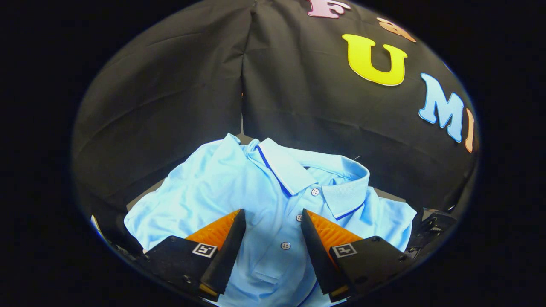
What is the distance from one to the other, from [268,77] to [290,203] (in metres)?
0.616

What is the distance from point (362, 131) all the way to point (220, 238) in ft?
2.275

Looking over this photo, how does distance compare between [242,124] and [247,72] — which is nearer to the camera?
[247,72]

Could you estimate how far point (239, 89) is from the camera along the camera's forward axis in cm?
55.2

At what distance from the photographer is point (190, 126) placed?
0.500m

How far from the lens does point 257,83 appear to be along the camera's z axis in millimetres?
550

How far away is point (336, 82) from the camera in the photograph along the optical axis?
1.595ft

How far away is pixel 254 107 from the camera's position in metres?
0.632

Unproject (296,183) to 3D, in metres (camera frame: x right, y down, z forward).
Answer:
(0.024, 0.033, 0.167)

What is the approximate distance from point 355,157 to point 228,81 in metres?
0.747

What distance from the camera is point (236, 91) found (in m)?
0.553

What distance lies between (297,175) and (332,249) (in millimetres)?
118

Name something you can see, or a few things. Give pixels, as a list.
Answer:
- light blue polo shirt [239, 187]
- black clamp-like fitting [433, 226]

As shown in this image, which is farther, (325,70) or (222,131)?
(222,131)

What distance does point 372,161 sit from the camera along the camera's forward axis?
1.974 ft

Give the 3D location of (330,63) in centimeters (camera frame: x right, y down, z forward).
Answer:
(23.7, -48.4, 43.5)

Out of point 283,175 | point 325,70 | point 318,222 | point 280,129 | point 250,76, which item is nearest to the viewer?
point 318,222

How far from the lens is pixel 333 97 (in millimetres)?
534
